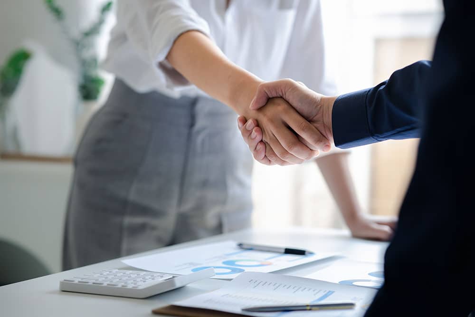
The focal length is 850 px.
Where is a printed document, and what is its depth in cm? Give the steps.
Position in the image: (221, 259)
Opposite edges: (122, 261), (335, 254)
Size in the image = √((335 - 122)² + (261 - 254)²) = 213 px
Real size ≈ 33.1 cm
Distance = focal length · real size / size in the image = 850 · 33.1 / 213 = 132.1 cm
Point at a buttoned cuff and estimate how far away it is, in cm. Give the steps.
Position in the image: (351, 120)
Opposite edges: (351, 147), (352, 92)
Size in the image = √((352 - 351)² + (147 - 92)²) = 55 px
Real size ≈ 8.6 cm
Distance = focal length · real size / size in the image = 850 · 8.6 / 55 = 132.9 cm
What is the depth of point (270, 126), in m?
1.431
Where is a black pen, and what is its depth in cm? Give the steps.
Position in the image: (304, 306)
Opposite edges: (241, 309), (355, 304)
Size in the image = √((355 - 241)² + (309 - 304)²) = 114 px
Real size ≈ 13.9 cm
Distance = focal length · real size / size in the image = 850 · 13.9 / 114 = 103.6 cm
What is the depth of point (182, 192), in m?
1.764
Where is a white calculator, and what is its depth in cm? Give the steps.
Position in the image: (129, 282)
Opposite edges: (59, 286), (213, 274)
Size in the image = √((213 - 59)² + (286 - 274)²) = 154 px
Real size ≈ 20.6 cm
Distance = focal length · real size / size in the image = 850 · 20.6 / 154 = 113.7 cm
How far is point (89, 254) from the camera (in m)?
1.751
